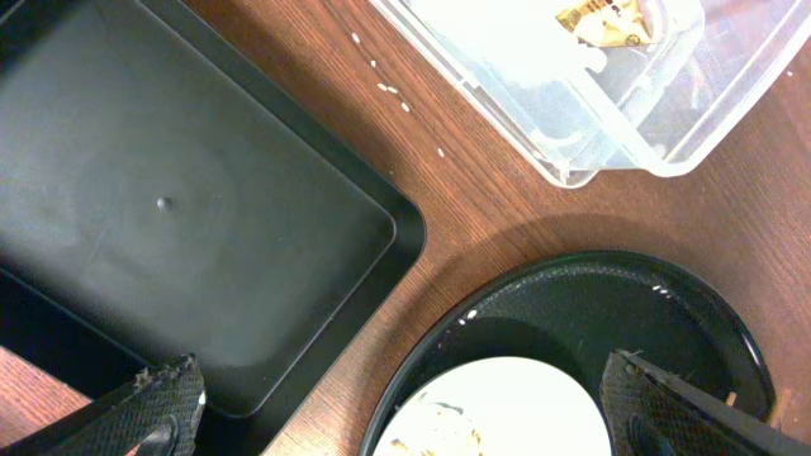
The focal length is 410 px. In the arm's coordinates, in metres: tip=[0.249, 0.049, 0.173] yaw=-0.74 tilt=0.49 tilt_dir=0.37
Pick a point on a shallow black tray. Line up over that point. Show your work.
Shallow black tray: at (218, 241)
Going straight down, the gripper lands at: (340, 273)
Offset right in the image ≈ -0.075 m
Offset up in the image ≈ 0.021 m
Image right, in the arm's axes = (cos(yaw), sin(yaw)) = (cos(-0.74), sin(-0.74)) = (0.738, -0.674)
Image up, in the arm's axes = (-sin(yaw), cos(yaw)) = (0.674, 0.738)
Move = offset right × image right + offset up × image up = -0.075 × (0.738, -0.674) + 0.021 × (0.674, 0.738) = (-0.041, 0.066) m
Goal = tip + move = (0.249, 0.049) + (-0.041, 0.066) = (0.208, 0.115) m
Length of the move = √((-0.041)² + 0.066²) = 0.078 m
Lined up before the move (within 0.02 m)? 0.078 ≥ 0.02, so no
